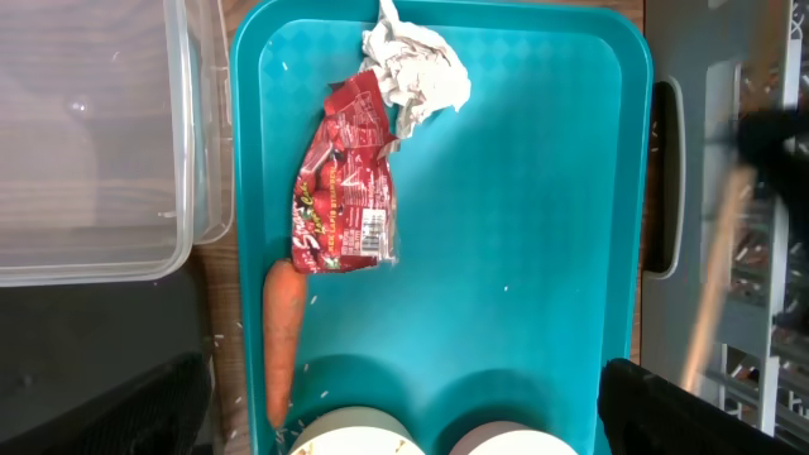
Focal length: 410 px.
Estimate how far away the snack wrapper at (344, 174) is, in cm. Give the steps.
True size ≈ 12.5 cm
Edges: (343, 271), (345, 81)
Apparent size = √((345 − 343)² + (271 − 81)²) = 190 px
Distance = focal length × true size / apparent size = 410 × 12.5 / 190 = 27.0 cm
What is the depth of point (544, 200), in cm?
32.4
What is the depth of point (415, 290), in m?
0.32
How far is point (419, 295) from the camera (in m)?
0.32
